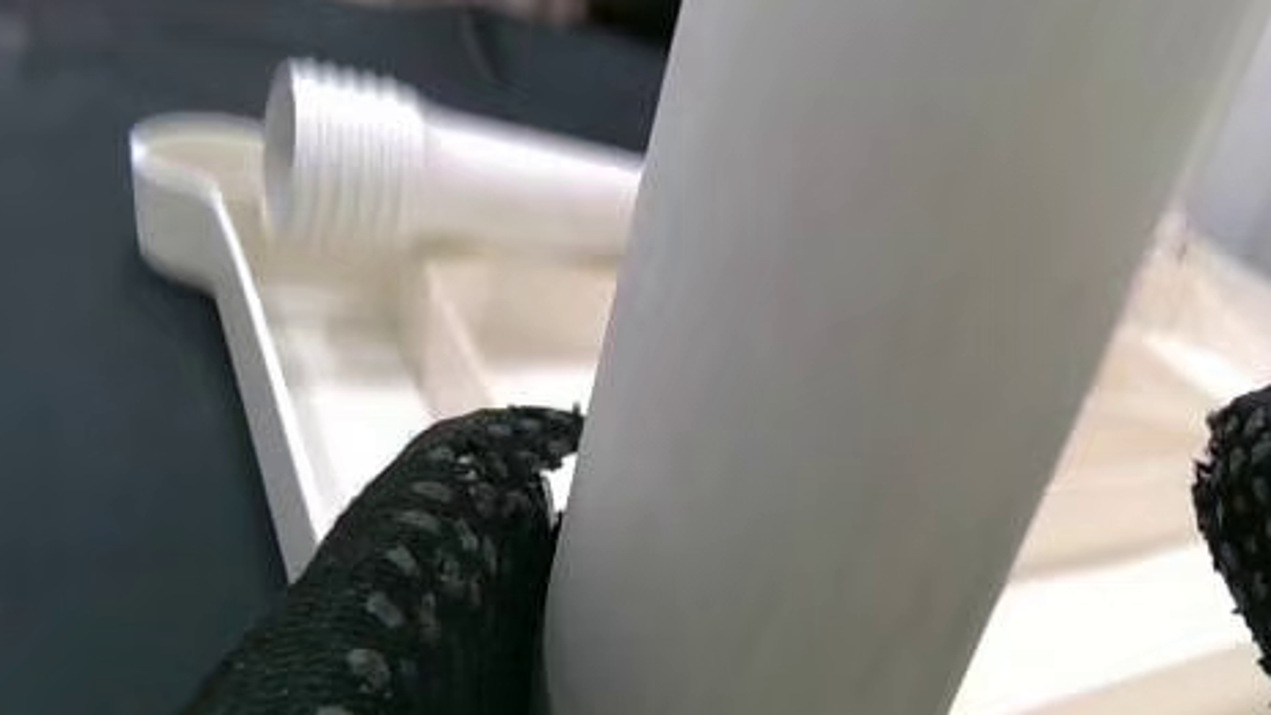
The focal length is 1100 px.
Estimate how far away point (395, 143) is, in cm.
30.4
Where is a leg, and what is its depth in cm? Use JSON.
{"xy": [957, 138], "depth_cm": 6.2}
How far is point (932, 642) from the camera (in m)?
0.075
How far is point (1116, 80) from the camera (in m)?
0.062
